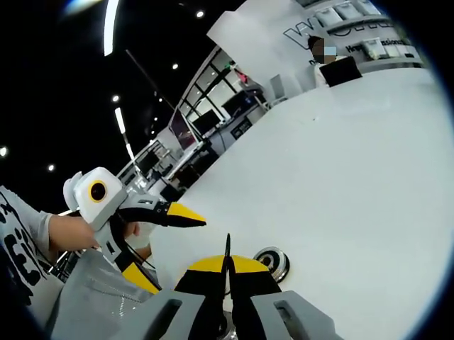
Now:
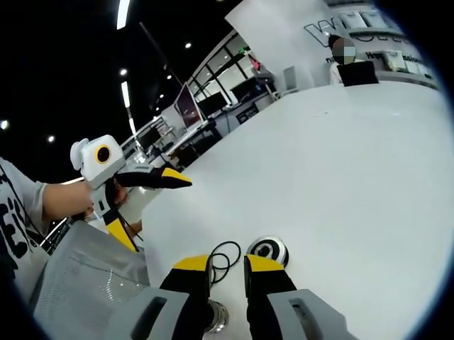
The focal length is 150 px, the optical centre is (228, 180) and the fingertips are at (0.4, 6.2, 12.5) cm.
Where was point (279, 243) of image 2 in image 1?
[278, 252]
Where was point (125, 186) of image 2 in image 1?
[132, 221]
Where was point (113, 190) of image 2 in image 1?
[119, 224]
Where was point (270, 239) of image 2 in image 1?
[271, 249]
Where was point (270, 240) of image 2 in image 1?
[271, 251]
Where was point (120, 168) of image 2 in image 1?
[121, 202]
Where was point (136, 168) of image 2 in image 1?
[139, 202]
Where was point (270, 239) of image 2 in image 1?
[271, 250]
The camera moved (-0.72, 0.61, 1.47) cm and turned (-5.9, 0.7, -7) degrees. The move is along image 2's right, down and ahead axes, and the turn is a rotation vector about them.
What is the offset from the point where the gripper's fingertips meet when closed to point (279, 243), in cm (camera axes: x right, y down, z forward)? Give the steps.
Match in image 1: (278, 252)
Lens distortion: noticeable, but triangulation still works here
With the camera's turn undone = (278, 252) rotated by (5.9, -0.7, 7) degrees = (266, 239)
Parallax in x = 266 - 279 = -13 px
Pixels from centre = 266 - 228 = 38 px
Depth = (focal length × move right - pixels from centre × move ahead) / parallax = (150 × (-0.72) - 38 × 1.47) / (-13) = (-108 - 55.86) / (-13) = -163.86 / (-13) = 12.6 cm
Right of the camera ≈ 4.7 cm
Down from the camera ≈ 5.9 cm
Offset = (right, down, depth) - fingertips = (4.7, 5.9, 12.6) - (0.4, 6.2, 12.5) = (4.3, -0.3, 0.1) cm
Between the fingers? maybe
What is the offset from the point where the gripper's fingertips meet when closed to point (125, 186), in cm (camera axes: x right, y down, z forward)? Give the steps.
Match in image 1: (132, 221)
Lens distortion: too large to triangulate
Depth ≈ 20.7 cm
Right of the camera ≈ -17.0 cm
Down from the camera ≈ 1.0 cm
Offset = (right, down, depth) - fingertips = (-17.0, 1.0, 20.7) - (0.4, 6.2, 12.5) = (-17.4, -5.2, 8.2) cm
Between the fingers? no
